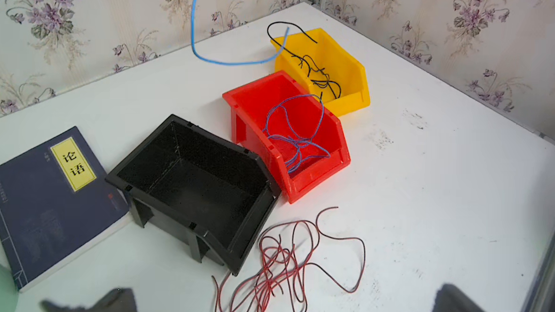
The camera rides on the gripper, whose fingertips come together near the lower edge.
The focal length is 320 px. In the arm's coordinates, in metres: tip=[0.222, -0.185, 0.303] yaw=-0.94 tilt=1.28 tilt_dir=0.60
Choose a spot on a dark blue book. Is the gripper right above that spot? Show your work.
Dark blue book: pixel (57, 208)
Going straight down, the gripper lands: below the image
Error right in the image ~ -0.263 m
Error up in the image ~ 0.189 m
Image right, in the arm's axes = (cos(yaw), sin(yaw)) = (cos(-0.94), sin(-0.94)) = (0.590, -0.808)
Image up, in the arm's axes = (-sin(yaw), cos(yaw)) = (0.808, 0.590)
Move = error right * image right + error up * image up = -0.263 * (0.590, -0.808) + 0.189 * (0.808, 0.590) = (-0.002, 0.324) m
New position = tip + move = (0.222, -0.185) + (-0.002, 0.324) = (0.220, 0.139) m
Length of the move = sqrt((-0.002)**2 + 0.324**2) = 0.324 m
Lined up (within 0.02 m)? 0.324 >= 0.02, so no
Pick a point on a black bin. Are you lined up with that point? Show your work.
Black bin: pixel (201, 187)
Going straight down, the gripper lands: below the image
Error right in the image ~ -0.088 m
Error up in the image ~ 0.237 m
Image right, in the arm's axes = (cos(yaw), sin(yaw)) = (cos(-0.94), sin(-0.94)) = (0.590, -0.808)
Image up, in the arm's axes = (-sin(yaw), cos(yaw)) = (0.808, 0.590)
Move = error right * image right + error up * image up = -0.088 * (0.590, -0.808) + 0.237 * (0.808, 0.590) = (0.140, 0.211) m
New position = tip + move = (0.222, -0.185) + (0.140, 0.211) = (0.362, 0.026) m
Length of the move = sqrt(0.140**2 + 0.211**2) = 0.253 m
Lined up (within 0.02 m)? 0.253 >= 0.02, so no
